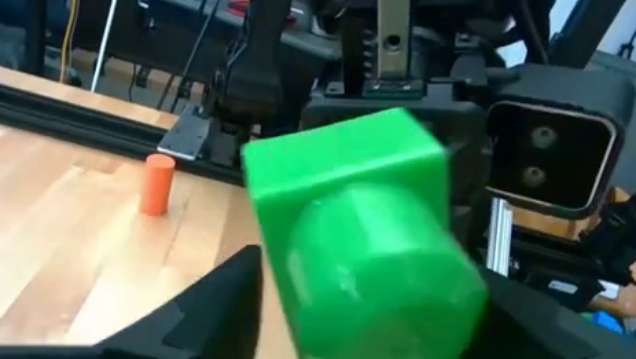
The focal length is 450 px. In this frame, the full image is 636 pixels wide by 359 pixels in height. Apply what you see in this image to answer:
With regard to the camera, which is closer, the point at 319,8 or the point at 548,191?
the point at 319,8

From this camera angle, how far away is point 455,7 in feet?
0.51

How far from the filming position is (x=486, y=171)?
155 millimetres

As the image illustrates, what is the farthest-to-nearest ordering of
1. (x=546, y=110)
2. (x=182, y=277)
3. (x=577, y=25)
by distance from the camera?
(x=577, y=25) > (x=182, y=277) > (x=546, y=110)

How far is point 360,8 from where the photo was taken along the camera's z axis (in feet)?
0.50

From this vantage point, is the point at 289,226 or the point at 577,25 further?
the point at 577,25

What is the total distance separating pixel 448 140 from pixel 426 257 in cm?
9.1

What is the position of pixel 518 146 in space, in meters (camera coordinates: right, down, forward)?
(0.081, -0.013, 0.186)

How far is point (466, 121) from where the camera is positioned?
14.4 cm

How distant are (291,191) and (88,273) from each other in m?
0.36

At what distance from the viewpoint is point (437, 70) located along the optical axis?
17.8 cm

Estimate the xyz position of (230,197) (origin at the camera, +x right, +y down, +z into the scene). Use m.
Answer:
(-0.112, 0.023, 0.557)

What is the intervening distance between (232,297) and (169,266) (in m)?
0.37

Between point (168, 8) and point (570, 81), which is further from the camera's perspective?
point (168, 8)

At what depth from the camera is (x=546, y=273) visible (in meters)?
0.68

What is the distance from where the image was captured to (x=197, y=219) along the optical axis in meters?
0.49

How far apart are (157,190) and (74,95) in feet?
1.05

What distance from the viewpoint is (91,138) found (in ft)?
1.83

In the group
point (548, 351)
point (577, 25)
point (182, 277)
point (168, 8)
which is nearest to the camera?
point (548, 351)

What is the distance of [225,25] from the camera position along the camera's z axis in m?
0.92

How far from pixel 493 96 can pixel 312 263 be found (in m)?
0.14

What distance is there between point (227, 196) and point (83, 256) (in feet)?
0.66

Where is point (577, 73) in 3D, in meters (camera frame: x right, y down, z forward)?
(0.109, -0.044, 0.194)
